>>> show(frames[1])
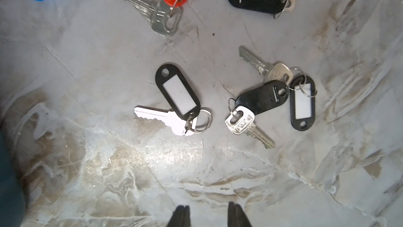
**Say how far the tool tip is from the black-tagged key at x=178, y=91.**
95 mm.

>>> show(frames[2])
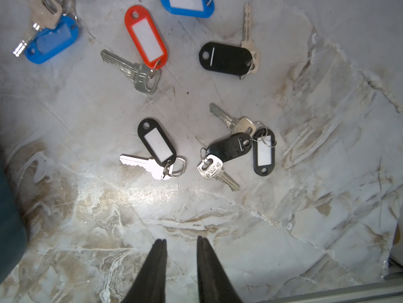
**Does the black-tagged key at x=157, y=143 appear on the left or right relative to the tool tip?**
Left.

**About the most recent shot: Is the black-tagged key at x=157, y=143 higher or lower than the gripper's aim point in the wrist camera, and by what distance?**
Up by 21 mm.

